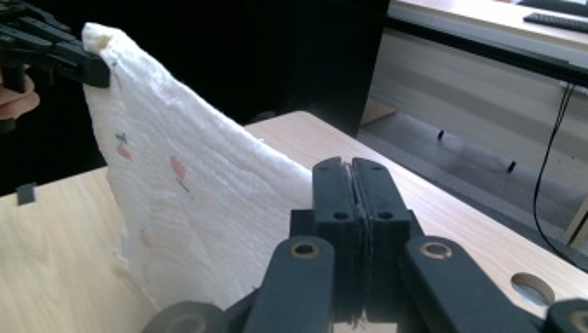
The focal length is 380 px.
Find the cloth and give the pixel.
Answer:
(181, 210)

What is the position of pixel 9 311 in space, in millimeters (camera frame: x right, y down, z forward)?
(-292, 149, 401)

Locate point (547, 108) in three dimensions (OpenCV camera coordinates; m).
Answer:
(0.933, -0.214, 1.333)

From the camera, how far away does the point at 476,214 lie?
1.837ft

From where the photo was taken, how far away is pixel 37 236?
493 millimetres

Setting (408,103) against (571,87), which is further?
(408,103)

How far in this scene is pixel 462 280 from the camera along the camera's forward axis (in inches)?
2.33

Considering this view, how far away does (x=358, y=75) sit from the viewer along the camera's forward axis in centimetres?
141.2

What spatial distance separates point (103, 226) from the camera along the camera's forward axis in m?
0.514

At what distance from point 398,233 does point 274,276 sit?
0.096ft

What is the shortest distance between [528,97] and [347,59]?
70.4cm

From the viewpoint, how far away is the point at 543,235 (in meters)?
1.438

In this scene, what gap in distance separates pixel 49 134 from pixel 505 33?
1.317 meters

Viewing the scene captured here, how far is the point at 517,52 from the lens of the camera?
102.2cm

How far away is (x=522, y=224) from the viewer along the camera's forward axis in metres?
1.515

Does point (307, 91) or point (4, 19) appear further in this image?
point (307, 91)

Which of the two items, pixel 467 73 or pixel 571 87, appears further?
pixel 467 73

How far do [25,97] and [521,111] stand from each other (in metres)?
1.552
